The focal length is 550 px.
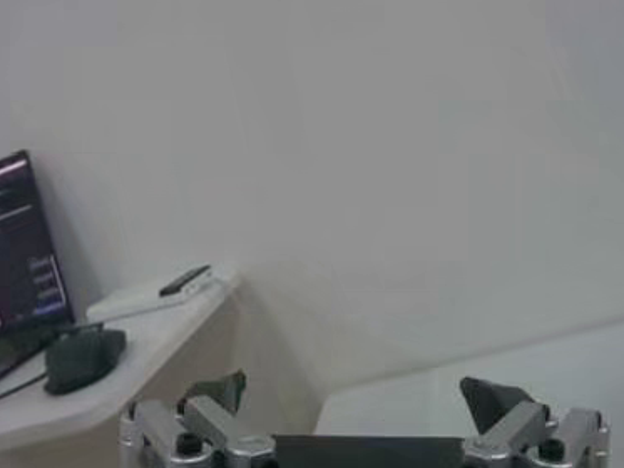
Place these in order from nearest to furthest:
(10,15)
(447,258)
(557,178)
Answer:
(557,178)
(447,258)
(10,15)

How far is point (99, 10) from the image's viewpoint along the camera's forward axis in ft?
2.418

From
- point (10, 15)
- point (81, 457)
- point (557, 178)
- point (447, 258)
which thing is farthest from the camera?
point (81, 457)

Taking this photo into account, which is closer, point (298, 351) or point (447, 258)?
point (447, 258)

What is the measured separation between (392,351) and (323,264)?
15.3 cm

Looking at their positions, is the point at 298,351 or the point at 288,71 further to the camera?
the point at 298,351

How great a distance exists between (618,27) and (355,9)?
298 mm

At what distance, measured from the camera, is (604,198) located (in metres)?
0.644

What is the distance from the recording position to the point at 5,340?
80.7 centimetres

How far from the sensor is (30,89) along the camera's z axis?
2.575ft

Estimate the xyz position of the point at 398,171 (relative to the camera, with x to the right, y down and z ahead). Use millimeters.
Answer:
(111, -79, 694)

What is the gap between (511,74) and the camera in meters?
0.640

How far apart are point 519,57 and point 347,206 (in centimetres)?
27.2

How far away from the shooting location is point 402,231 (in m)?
0.710

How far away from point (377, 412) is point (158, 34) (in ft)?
1.838

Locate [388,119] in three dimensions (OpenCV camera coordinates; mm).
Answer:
(96, -142, 683)

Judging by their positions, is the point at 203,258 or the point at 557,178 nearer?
the point at 557,178

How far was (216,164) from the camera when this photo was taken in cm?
74.8

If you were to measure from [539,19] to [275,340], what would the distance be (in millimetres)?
531

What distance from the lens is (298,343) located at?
30.70 inches

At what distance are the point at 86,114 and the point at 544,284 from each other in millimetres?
654

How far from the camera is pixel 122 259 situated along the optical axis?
2.666 ft

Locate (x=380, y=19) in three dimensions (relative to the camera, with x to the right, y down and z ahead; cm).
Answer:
(8.3, -25.6, 65.9)
